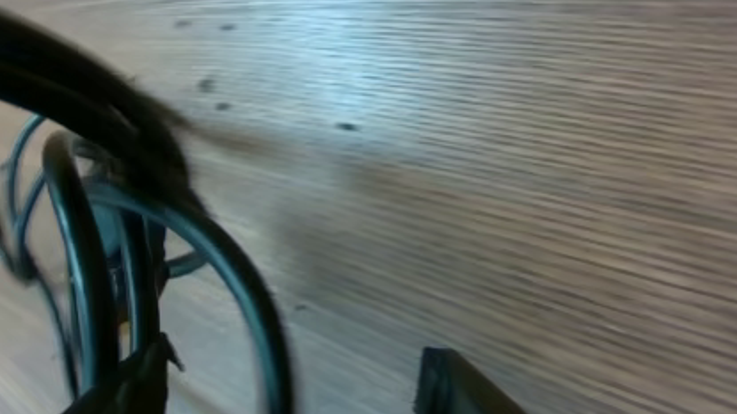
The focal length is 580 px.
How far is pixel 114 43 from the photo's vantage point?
275 millimetres

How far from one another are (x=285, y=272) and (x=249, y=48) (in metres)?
0.090

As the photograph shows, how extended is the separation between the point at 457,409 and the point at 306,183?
0.459 ft

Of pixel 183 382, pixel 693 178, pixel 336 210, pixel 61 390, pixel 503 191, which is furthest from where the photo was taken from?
pixel 61 390

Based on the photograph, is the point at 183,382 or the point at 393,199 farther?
the point at 183,382

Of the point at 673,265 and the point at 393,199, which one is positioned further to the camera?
the point at 393,199

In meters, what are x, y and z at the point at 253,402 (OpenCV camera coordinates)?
(-0.047, 0.078, 0.234)

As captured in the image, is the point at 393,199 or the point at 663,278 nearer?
the point at 663,278

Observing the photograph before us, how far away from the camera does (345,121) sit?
0.202 metres

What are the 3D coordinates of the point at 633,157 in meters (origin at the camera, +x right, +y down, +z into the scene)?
(0.067, -0.013, 0.156)

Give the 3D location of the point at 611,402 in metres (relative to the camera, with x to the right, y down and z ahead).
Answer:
(0.063, 0.051, 0.163)

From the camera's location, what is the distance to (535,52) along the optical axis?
16.7 cm

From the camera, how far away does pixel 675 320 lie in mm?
154

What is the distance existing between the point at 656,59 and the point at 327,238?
116 millimetres

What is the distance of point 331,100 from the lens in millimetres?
205

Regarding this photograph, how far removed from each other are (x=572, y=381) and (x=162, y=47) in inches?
8.33

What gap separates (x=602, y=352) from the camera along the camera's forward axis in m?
0.163

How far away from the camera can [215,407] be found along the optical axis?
247 mm

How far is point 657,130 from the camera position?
0.152 m

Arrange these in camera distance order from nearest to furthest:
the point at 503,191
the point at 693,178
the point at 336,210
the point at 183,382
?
the point at 693,178, the point at 503,191, the point at 336,210, the point at 183,382

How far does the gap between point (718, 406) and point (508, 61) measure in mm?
101

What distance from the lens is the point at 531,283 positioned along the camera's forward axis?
172 mm

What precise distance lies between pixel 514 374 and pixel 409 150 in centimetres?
7.4
